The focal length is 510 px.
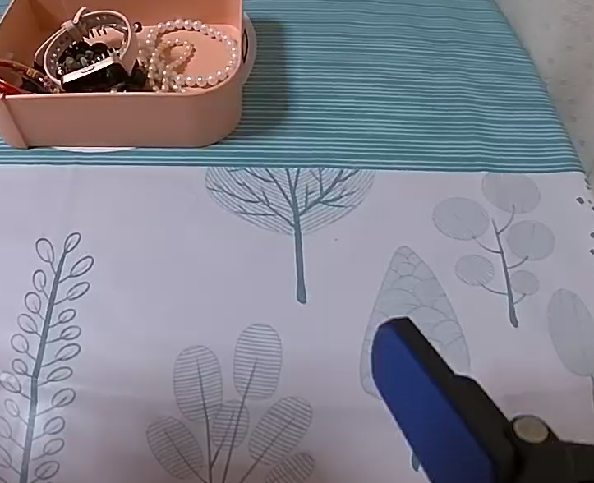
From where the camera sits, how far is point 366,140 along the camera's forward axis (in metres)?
0.31

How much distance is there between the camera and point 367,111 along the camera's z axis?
0.32 m

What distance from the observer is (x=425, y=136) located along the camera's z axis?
31.8 cm

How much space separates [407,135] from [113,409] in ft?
0.77

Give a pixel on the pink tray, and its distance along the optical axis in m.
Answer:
[126,118], 0.270 m

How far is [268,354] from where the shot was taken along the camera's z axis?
0.791ft

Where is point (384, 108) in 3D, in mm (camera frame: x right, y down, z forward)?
(61, -87, 327)

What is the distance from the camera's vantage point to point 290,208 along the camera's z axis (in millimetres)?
282

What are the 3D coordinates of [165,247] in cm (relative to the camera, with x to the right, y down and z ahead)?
(-7.0, 0.4, 26.4)

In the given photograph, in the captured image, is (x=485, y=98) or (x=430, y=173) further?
(x=485, y=98)

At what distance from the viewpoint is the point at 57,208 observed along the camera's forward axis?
0.27 meters

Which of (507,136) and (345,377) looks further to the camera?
(507,136)

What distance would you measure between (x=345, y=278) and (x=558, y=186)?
0.17 meters

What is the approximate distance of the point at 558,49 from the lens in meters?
0.34

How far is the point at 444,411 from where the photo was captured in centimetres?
8.9

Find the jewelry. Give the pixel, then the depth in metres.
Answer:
(125, 59), 0.294 metres

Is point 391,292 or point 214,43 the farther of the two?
point 214,43

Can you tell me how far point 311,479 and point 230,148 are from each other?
0.19m

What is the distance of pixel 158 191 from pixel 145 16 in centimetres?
16.0
